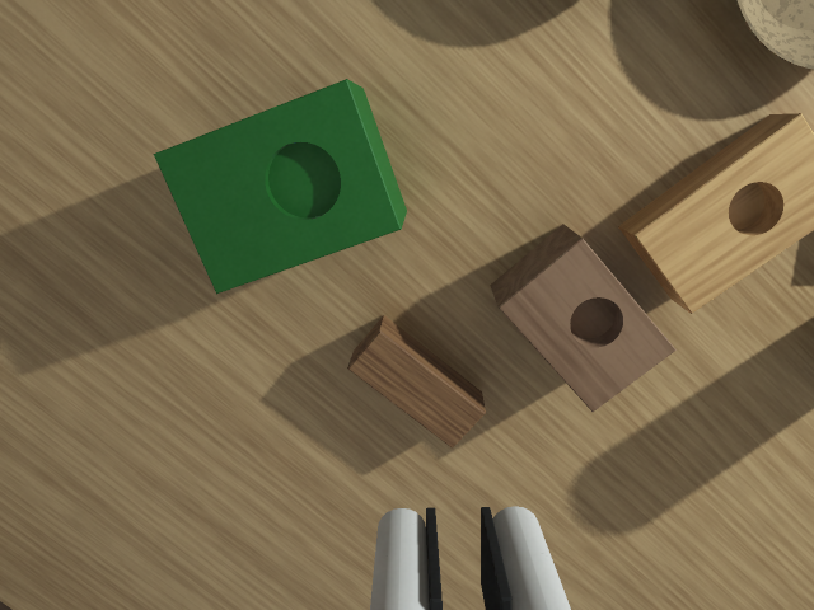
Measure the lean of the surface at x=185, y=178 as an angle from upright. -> About 90 deg.
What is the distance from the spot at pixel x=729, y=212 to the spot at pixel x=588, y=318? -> About 78 mm.
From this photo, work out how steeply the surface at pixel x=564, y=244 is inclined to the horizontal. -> About 89 deg.
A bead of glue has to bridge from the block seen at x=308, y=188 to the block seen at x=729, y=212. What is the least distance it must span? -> About 98 mm.
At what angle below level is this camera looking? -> About 74 deg.
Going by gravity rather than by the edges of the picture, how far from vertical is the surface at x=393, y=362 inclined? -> About 90 deg.
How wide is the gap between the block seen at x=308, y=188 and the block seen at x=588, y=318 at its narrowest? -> About 53 mm.
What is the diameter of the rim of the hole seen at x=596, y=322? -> About 22 mm.
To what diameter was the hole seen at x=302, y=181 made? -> About 29 mm.
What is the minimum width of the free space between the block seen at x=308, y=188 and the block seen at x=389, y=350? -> About 44 mm.
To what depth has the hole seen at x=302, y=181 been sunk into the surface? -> About 5 mm.
